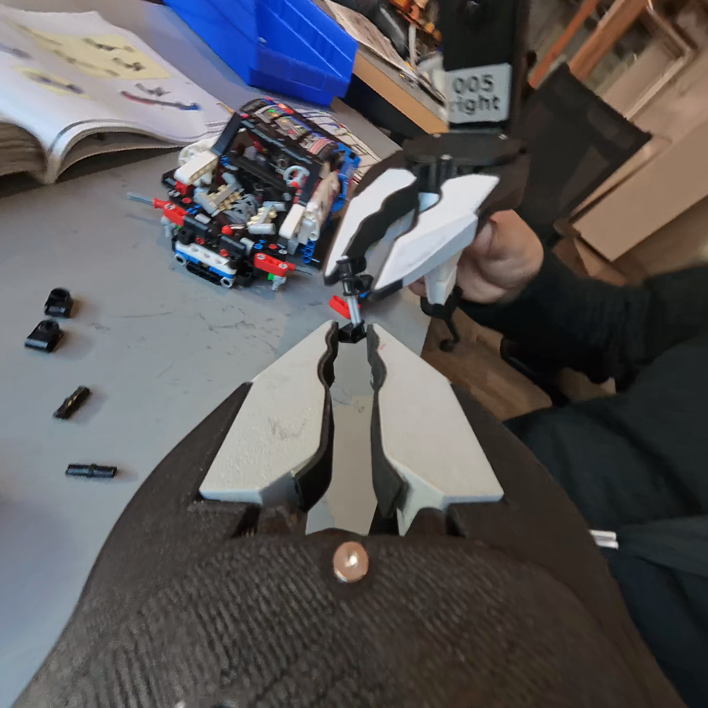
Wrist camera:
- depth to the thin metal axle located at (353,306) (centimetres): 13
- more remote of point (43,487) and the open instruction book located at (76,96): open instruction book located at (76,96)
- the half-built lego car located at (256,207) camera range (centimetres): 23
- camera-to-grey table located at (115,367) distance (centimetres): 15
